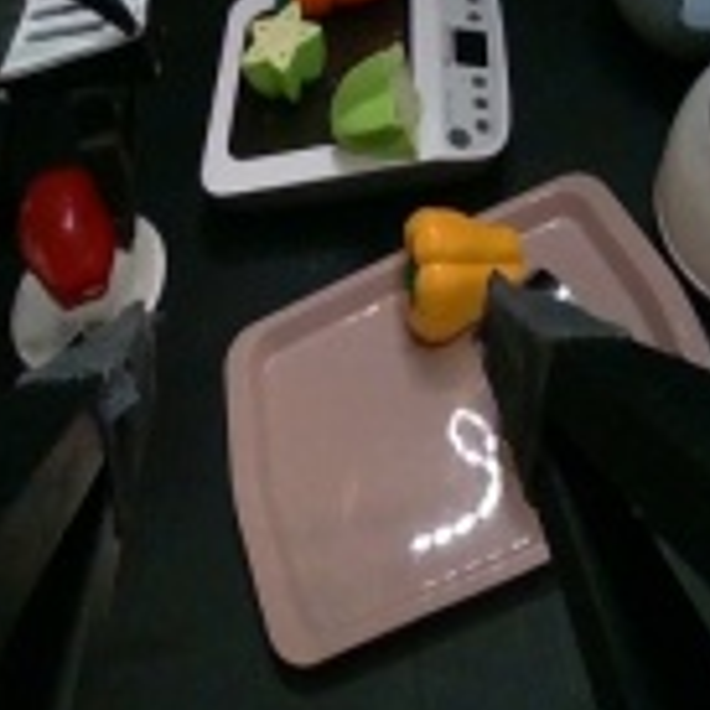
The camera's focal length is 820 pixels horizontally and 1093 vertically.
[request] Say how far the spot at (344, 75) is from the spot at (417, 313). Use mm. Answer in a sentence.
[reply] The distance of the spot at (344, 75) from the spot at (417, 313) is about 149 millimeters.
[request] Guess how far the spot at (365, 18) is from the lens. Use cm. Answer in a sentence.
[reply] Looking through the camera, the spot at (365, 18) is about 54.7 centimeters away.
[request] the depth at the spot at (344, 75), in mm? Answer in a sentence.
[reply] The estimated depth of the spot at (344, 75) from the camera is 514 millimeters.
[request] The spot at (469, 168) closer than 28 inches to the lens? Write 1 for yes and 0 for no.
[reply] 1
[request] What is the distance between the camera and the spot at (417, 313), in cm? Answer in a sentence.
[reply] Measured from the camera, the spot at (417, 313) is 43.1 centimeters away.
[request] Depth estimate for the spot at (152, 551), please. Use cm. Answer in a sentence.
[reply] In this image, the depth of the spot at (152, 551) is roughly 42.0 centimeters.
